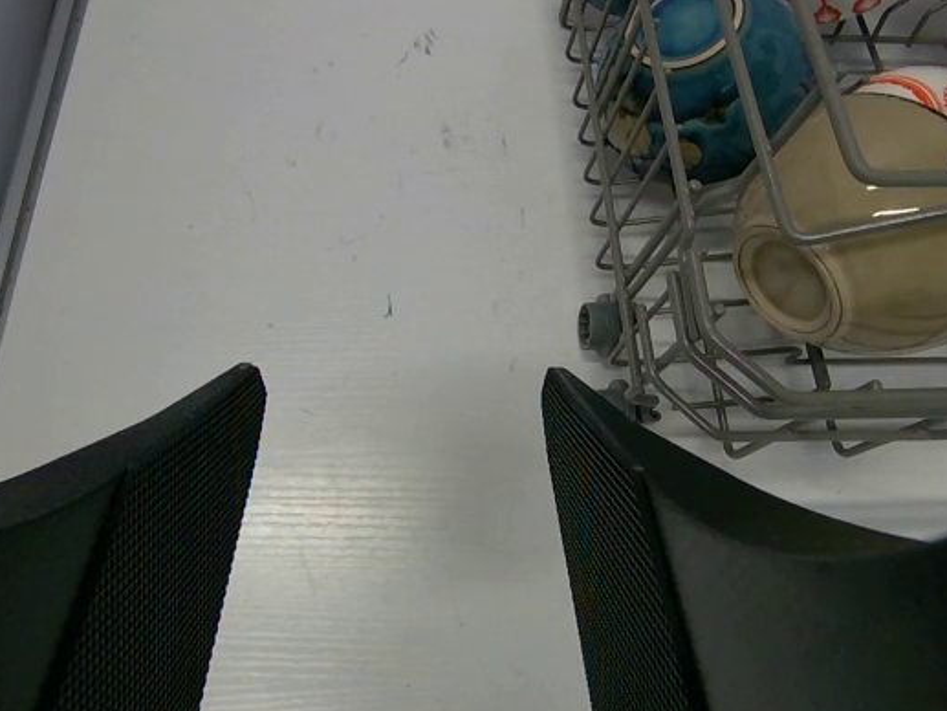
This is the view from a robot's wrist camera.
- fingertips → the rack seen at column 663, row 250: 0.204 meters
